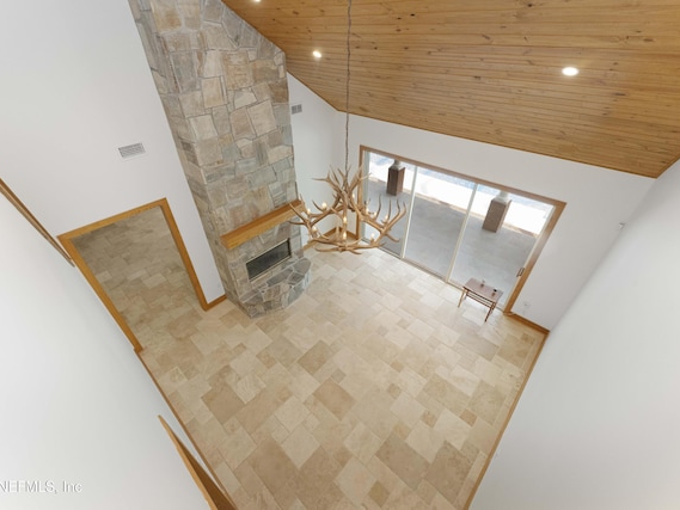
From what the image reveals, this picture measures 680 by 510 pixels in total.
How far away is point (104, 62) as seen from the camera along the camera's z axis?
9.89 feet

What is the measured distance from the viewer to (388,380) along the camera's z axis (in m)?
4.10

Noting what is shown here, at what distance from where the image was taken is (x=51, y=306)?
116 cm

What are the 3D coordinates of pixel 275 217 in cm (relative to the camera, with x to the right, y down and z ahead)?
(-100, -57, 459)

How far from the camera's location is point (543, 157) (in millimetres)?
3776

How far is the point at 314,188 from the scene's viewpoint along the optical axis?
5.96 meters

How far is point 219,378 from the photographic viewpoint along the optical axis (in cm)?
406

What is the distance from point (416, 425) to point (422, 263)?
3.16 m

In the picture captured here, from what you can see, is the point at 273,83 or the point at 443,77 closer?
the point at 443,77

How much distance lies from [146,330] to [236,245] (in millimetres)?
2063

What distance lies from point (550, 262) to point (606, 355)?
2.94 metres

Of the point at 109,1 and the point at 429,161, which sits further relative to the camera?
the point at 429,161

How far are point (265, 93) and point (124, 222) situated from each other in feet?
17.3

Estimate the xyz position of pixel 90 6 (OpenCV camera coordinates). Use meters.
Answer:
(-2.36, -2.34, 2.79)

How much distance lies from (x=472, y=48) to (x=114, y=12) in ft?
11.1

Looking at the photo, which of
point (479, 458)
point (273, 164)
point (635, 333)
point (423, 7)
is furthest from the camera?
point (273, 164)

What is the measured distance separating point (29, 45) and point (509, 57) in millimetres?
4046

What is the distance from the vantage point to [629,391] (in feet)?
4.28

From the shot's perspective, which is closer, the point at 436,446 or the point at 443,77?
the point at 443,77

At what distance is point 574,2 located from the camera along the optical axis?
1.65 metres

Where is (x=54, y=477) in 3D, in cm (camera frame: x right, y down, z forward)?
(-55, 43, 57)

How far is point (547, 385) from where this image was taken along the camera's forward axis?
2.60 m

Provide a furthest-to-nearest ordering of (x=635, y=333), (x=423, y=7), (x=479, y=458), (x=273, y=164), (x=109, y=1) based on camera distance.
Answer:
(x=273, y=164) > (x=479, y=458) > (x=109, y=1) > (x=423, y=7) > (x=635, y=333)
